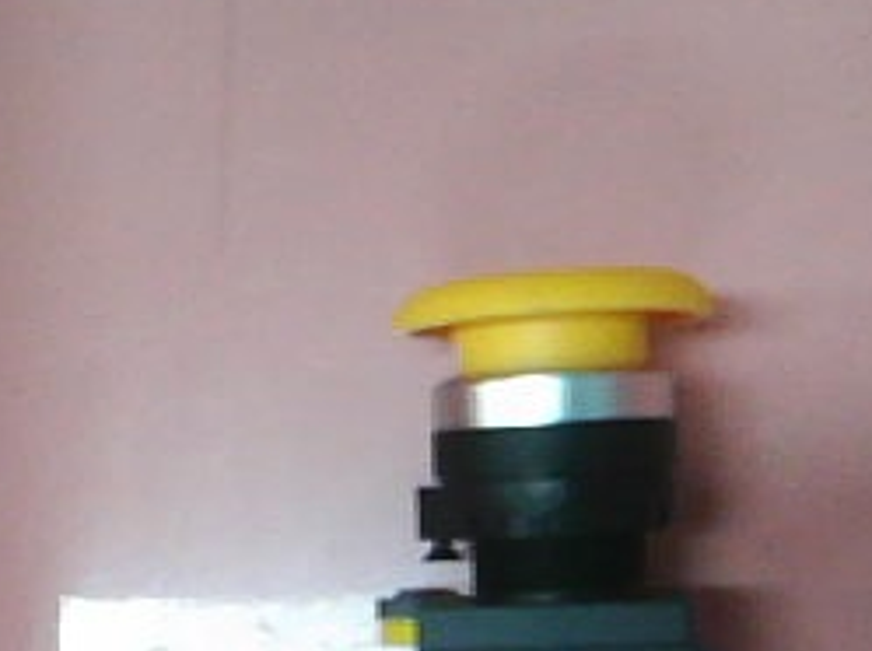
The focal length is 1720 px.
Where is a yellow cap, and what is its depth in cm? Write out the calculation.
Location: (541, 320)
Opposite edges: (404, 329), (708, 313)
Apparent size = sqrt((708 - 404)^2 + (329 - 313)^2) = 304 px
Real size: about 3.5 cm
Depth = focal length * real size / apparent size = 1720 * 3.5 / 304 = 19.8 cm
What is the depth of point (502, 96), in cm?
23.4
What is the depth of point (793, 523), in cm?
22.4
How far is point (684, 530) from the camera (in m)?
0.23
